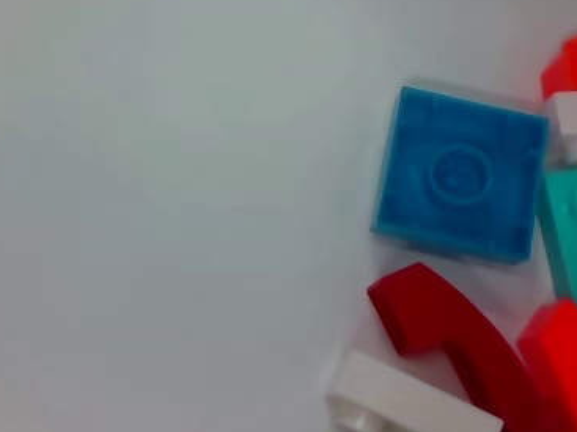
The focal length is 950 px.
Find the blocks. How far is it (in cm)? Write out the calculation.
Location: (463, 170)
Endpoints: (384, 162), (538, 188)
Apparent size = √((538 - 384)² + (188 - 162)²) = 156 px
Real size ≈ 3.2 cm
Distance = focal length × real size / apparent size = 950 × 3.2 / 156 = 19.5 cm
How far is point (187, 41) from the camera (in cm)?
22.6
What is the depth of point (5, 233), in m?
0.211
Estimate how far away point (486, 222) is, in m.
0.201
